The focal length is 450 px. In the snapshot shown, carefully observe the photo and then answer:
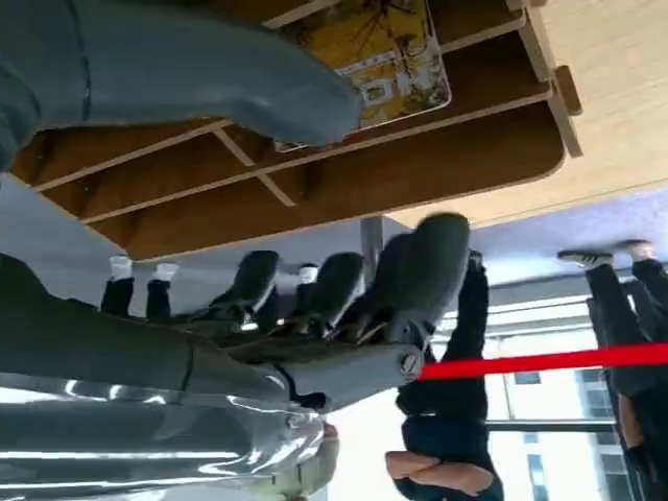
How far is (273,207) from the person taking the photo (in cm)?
21.9

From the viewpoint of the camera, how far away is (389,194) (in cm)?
20.0

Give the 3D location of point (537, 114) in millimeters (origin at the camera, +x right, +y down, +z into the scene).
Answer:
(84, -56, 185)

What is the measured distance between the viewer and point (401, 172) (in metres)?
0.201

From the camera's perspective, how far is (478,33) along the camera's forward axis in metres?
0.136

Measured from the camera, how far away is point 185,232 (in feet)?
0.772

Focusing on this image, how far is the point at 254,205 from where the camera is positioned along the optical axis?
224mm

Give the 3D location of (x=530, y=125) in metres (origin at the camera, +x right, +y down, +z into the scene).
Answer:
(0.081, -0.051, 0.185)

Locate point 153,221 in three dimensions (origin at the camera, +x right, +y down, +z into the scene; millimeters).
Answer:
(-98, -16, 245)

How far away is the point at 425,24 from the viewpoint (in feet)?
0.452

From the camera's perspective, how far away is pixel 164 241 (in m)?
0.239

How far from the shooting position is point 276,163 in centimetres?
18.8
